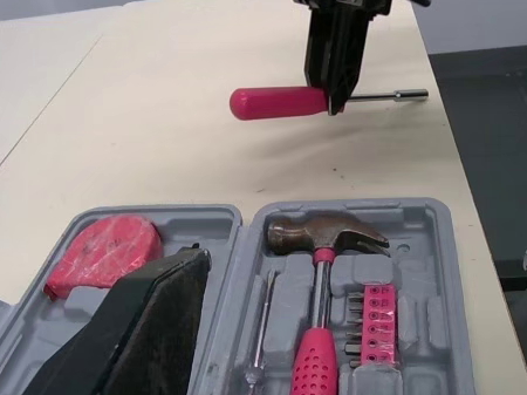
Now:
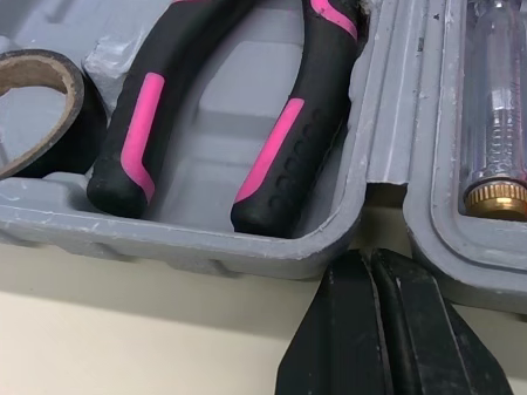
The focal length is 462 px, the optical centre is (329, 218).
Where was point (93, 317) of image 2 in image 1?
out of view
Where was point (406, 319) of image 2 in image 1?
out of view
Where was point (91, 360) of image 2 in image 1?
out of view
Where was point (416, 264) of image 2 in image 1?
out of view
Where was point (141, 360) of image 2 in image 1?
out of view
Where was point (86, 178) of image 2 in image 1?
out of view
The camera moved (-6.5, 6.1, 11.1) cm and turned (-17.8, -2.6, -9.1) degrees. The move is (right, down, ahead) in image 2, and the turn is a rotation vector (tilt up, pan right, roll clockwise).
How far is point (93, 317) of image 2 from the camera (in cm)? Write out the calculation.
In image 1: out of view, so can't triangulate
Estimated depth ≈ 10.0 cm
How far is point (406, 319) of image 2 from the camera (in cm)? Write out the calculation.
In image 1: out of view, so can't triangulate
Estimated depth ≈ 6.7 cm
